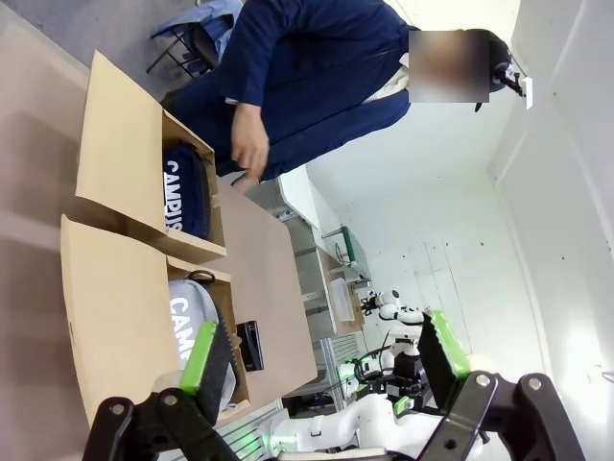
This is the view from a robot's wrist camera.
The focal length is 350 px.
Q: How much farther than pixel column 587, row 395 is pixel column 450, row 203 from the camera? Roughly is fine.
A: Around 5 feet, I think.
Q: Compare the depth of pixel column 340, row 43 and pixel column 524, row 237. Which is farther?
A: It's pixel column 524, row 237.
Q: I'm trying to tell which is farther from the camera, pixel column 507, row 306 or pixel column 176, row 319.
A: Farther: pixel column 507, row 306
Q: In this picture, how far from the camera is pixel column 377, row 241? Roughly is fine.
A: Close to 12 feet.
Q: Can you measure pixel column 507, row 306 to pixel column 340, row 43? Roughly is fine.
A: Straight line: 11 feet.
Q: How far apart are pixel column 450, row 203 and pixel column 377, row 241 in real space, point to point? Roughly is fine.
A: They're about 3 feet apart.
